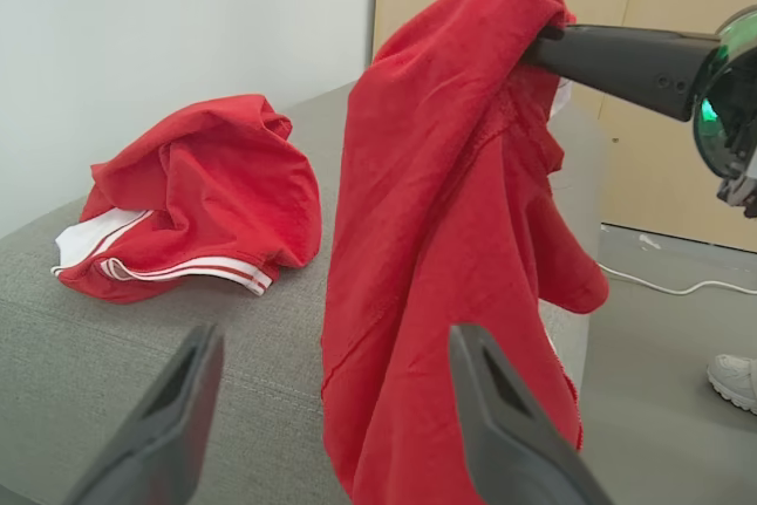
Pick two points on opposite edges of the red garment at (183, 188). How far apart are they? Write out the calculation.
Actual size ≈ 12.5 cm
Endpoints: (179, 112), (189, 275)
Size in pixels = sqrt((189 - 179)^2 + (275 - 112)^2) = 163 px
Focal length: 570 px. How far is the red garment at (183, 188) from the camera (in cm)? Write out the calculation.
Depth = focal length * actual size / size in pixels = 570 * 12.5 / 163 = 43.7 cm
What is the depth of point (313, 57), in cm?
128.8
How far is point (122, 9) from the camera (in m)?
0.747
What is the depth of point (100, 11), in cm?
71.6
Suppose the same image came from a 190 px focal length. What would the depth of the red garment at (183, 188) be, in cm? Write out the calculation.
Depth = focal length * actual size / size in pixels = 190 * 12.5 / 163 = 14.6 cm
